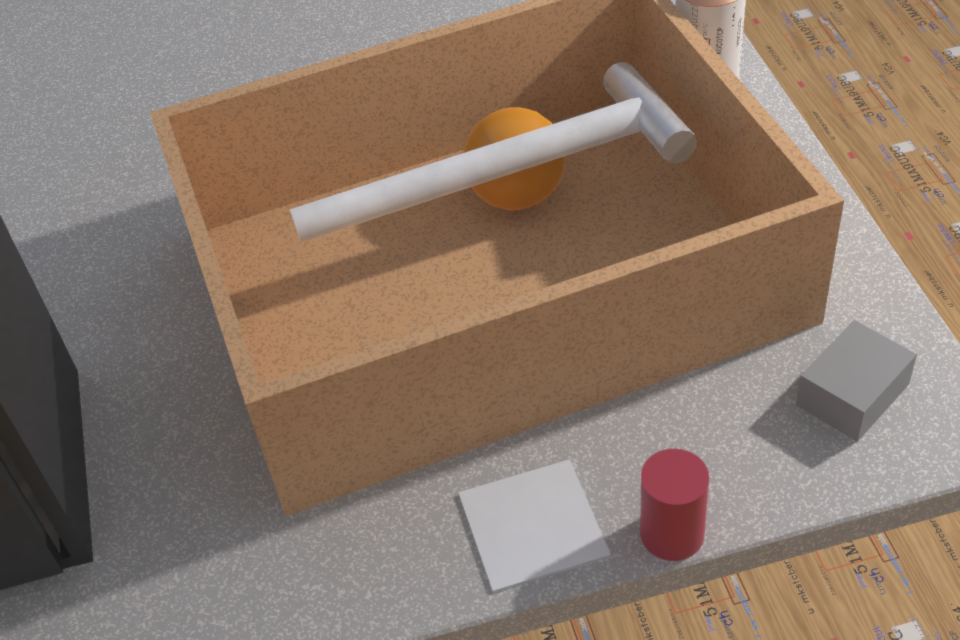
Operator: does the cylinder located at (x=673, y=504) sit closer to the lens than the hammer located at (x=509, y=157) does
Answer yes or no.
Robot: yes
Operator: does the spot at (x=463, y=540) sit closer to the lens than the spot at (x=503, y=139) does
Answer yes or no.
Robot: yes
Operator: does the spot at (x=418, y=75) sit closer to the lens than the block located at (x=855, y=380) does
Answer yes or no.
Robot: no
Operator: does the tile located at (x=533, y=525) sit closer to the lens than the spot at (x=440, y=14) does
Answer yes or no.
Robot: yes
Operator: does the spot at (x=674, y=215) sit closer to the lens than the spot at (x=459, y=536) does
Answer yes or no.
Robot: no
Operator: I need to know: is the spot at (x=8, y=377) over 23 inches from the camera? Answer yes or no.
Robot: yes
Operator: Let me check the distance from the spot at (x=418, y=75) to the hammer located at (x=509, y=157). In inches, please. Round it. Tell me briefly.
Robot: approx 5 inches
